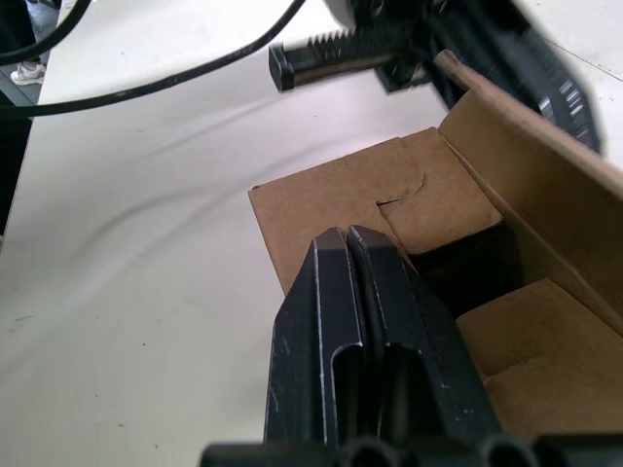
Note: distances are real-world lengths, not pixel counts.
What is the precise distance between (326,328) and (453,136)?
0.081 meters

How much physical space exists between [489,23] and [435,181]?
0.045 metres

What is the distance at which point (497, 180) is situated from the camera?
10.1 cm

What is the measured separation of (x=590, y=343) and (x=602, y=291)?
11 mm

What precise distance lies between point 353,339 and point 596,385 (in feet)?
0.180

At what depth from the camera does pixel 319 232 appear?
110 millimetres

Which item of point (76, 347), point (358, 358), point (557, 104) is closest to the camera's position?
point (358, 358)

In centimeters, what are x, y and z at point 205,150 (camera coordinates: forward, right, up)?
(23.5, -6.5, 4.9)

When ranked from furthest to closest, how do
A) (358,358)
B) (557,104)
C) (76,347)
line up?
(76,347) > (557,104) > (358,358)

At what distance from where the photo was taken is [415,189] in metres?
0.112

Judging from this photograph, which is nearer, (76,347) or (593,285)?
(593,285)

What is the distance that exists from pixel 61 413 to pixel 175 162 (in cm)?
14.1

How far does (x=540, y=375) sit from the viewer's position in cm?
7.8

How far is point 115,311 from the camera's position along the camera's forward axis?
0.177 metres

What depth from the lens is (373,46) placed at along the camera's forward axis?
124mm

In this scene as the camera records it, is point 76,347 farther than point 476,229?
Yes

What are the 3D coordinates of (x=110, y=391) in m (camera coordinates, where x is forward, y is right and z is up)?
(0.156, -0.084, -0.067)

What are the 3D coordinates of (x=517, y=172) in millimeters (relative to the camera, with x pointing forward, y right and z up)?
(93, 51, 14)

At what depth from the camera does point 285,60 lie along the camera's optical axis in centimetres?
11.8

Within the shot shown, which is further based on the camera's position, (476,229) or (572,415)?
(476,229)

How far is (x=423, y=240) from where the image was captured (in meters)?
0.103

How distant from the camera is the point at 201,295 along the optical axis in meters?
0.175

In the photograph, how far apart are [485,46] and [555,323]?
0.075m
